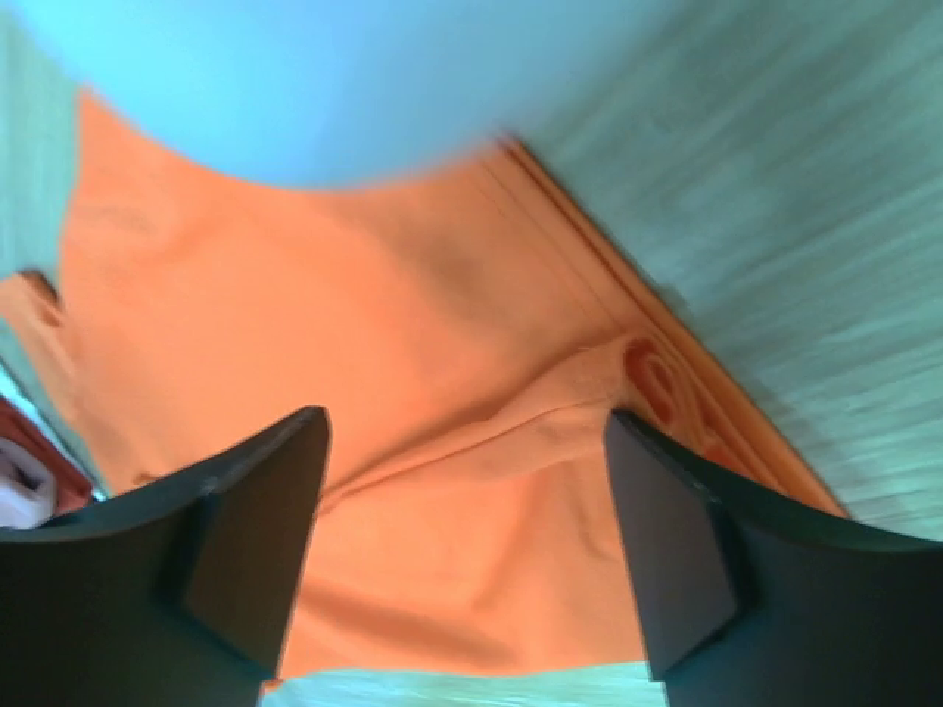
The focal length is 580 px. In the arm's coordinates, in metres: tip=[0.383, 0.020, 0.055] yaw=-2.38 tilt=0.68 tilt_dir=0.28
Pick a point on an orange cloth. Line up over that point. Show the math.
Orange cloth: at (466, 330)
Going straight down, the gripper lands at: (538, 356)
Gap right in the image: about -0.026 m
Gap up in the image: about 0.000 m
Image right, in the arm's axes = (cos(yaw), sin(yaw)) = (cos(-2.38), sin(-2.38)) = (-0.724, -0.690)
Image up, in the arm's axes = (-sin(yaw), cos(yaw)) = (0.690, -0.724)
Move = gap right * image right + gap up * image up = -0.026 * (-0.724, -0.690) + 0.000 * (0.690, -0.724) = (0.019, 0.018) m
Target = tip + move = (0.383, 0.020) + (0.019, 0.018) = (0.402, 0.038) m
Length of the move = sqrt(0.019^2 + 0.018^2) = 0.026 m
Lined up before moving (within 0.02 m)? 0.026 >= 0.02, so no
